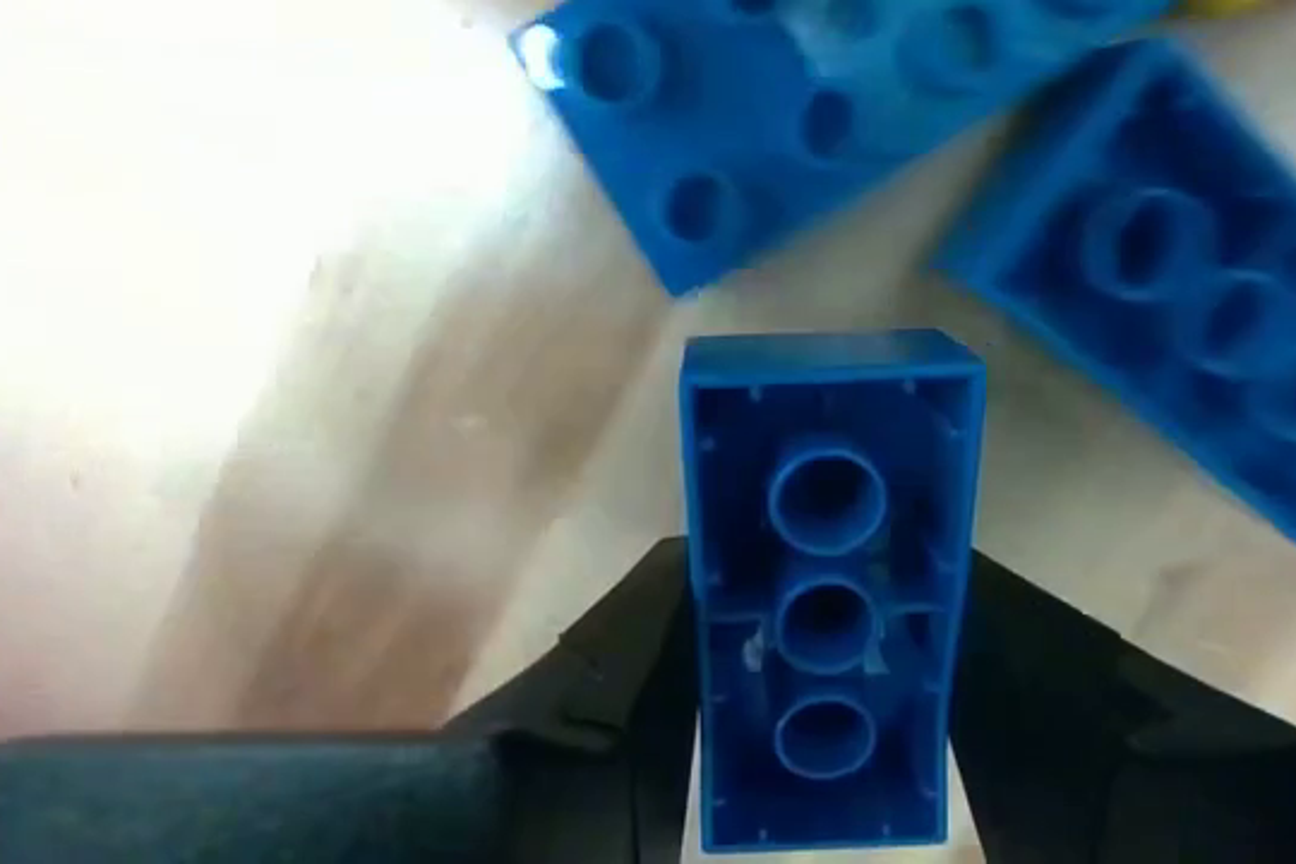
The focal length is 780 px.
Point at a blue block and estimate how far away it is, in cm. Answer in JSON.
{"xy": [829, 416], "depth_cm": 8.4}
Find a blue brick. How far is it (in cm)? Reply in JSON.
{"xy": [745, 106], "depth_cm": 7.9}
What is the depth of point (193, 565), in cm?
11.1
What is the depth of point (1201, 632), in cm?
13.6
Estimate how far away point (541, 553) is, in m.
0.116
